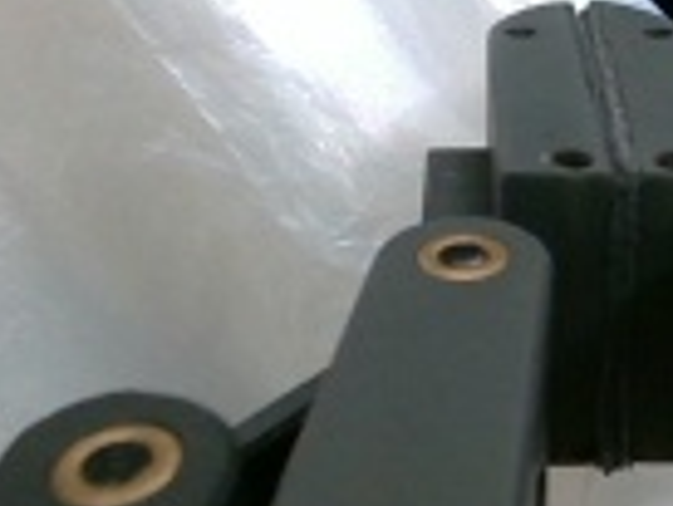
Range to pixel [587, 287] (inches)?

3.5 inches

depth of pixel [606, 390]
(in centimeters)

9.2 centimeters

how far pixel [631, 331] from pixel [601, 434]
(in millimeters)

10 millimeters

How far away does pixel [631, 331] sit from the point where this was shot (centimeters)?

9.0 centimeters

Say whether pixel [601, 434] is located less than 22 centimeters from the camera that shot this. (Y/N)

Y

